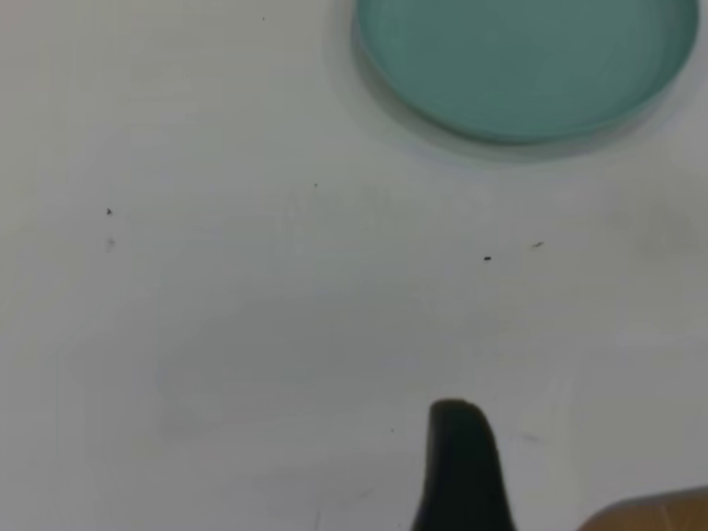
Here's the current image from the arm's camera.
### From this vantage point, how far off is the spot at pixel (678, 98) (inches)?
Somewhere near 19.9 inches.

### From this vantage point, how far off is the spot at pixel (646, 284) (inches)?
Somewhere near 18.0 inches.

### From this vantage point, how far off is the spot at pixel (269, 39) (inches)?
Somewhere near 21.1 inches.

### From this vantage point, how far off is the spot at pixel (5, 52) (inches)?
Somewhere near 21.2 inches.

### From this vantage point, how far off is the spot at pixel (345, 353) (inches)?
Somewhere near 17.6 inches.

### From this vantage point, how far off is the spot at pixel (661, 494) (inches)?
Somewhere near 16.2 inches.

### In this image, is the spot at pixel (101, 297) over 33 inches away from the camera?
Nope

